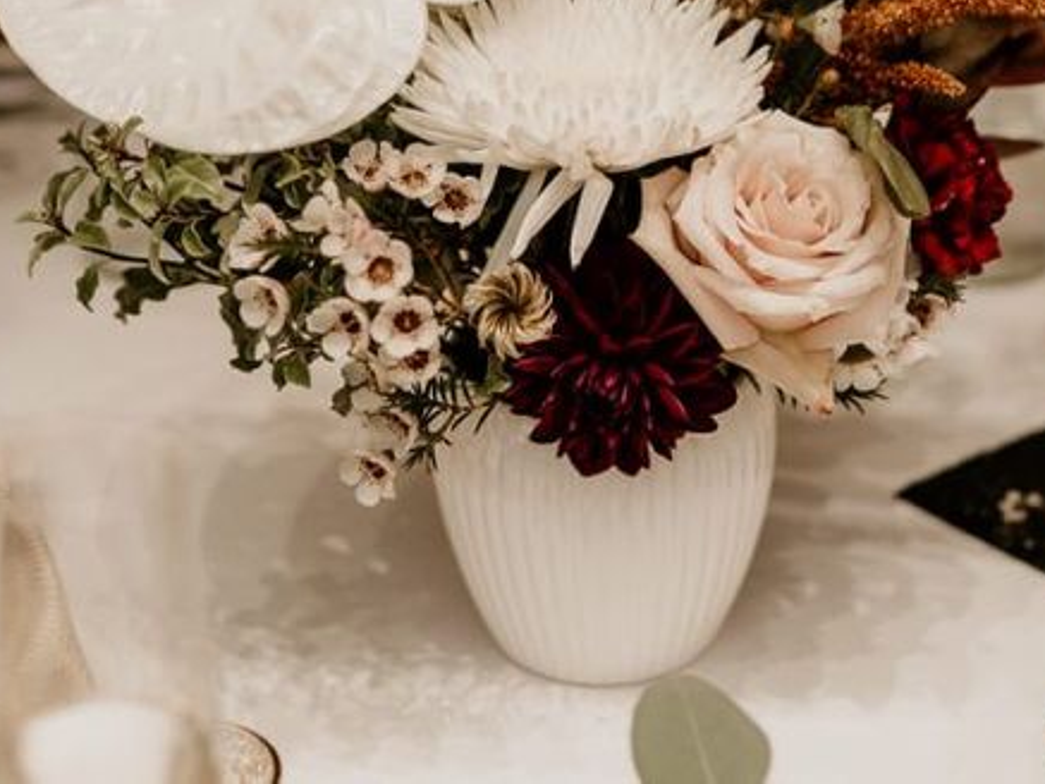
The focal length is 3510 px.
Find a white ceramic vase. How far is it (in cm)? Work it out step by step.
Location: (606, 543)
Edges: (457, 565), (761, 522)
Span in the image = sqrt((761 - 457)^2 + (565 - 522)^2) = 307 px
Actual span ≈ 9.6 cm
Distance from the camera = focal length * actual span / span in the image = 3510 * 9.6 / 307 = 109.8 cm
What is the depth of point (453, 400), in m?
1.08
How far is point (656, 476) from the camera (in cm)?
109.3
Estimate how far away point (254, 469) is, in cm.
125.4
